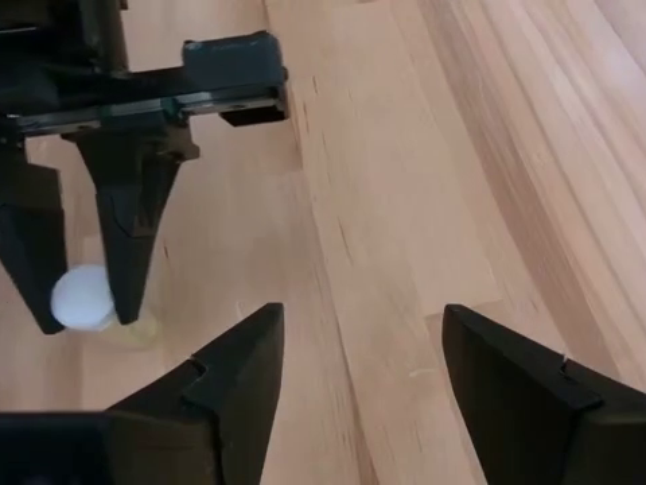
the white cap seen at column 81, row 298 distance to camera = 17.5 centimeters.
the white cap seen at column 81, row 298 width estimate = 2.4 centimeters.
